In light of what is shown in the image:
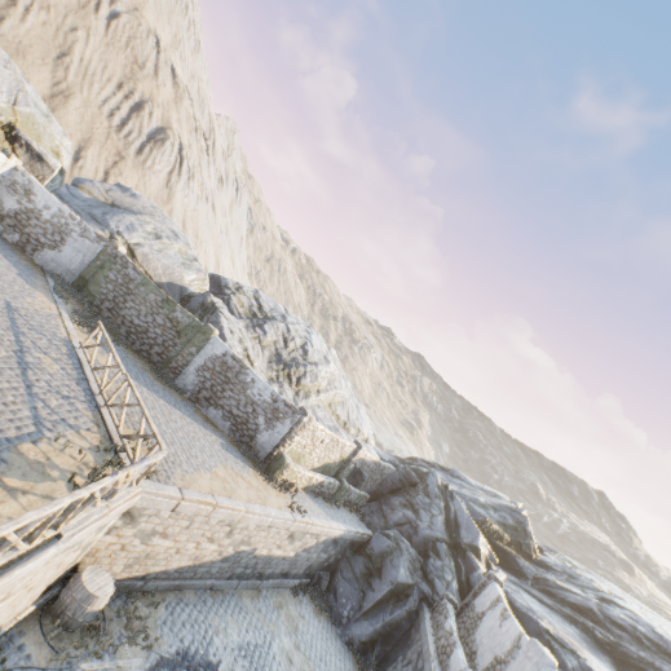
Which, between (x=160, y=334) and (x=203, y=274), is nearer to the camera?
(x=160, y=334)

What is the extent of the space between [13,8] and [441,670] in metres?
54.8

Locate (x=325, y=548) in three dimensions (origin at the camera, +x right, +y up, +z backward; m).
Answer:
(-0.54, -9.95, -19.12)

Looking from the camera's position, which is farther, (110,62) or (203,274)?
(110,62)

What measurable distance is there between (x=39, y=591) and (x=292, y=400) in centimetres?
1644

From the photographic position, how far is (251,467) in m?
17.4

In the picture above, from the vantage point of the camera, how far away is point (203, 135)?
209ft

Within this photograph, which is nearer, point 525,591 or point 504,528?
point 525,591

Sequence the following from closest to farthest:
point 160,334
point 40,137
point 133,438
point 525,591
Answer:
point 133,438 → point 160,334 → point 40,137 → point 525,591

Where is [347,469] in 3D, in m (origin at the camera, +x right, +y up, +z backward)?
(0.58, -7.64, -23.41)

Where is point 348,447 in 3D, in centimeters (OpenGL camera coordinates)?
(63, -620, -2272)

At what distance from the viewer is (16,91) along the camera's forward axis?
20.2 m

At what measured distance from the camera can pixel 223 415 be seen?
18.7 meters

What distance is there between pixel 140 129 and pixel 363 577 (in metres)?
47.4

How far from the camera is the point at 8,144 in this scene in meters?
19.2

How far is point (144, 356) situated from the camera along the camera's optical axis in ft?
62.2

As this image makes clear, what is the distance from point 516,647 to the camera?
13777 mm

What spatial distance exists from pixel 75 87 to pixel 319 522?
45078 mm

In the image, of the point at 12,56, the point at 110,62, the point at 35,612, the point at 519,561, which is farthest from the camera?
the point at 110,62

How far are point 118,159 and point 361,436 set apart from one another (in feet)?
117

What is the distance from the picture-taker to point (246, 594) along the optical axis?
15675 mm

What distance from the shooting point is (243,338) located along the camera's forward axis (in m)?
23.3

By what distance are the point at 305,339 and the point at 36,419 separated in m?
22.2
